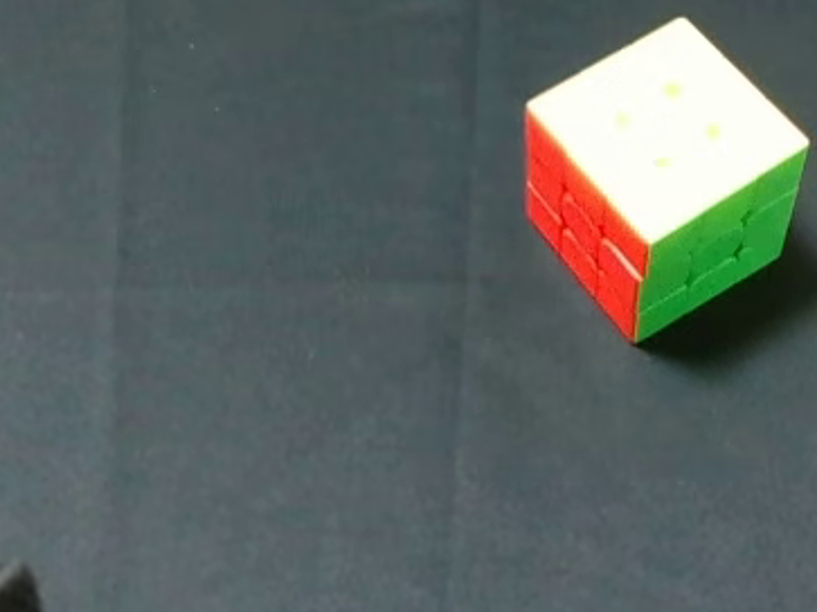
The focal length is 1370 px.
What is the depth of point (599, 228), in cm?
37.3
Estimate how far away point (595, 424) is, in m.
0.38
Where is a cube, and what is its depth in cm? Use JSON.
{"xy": [665, 181], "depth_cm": 36.1}
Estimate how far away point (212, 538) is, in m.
0.36
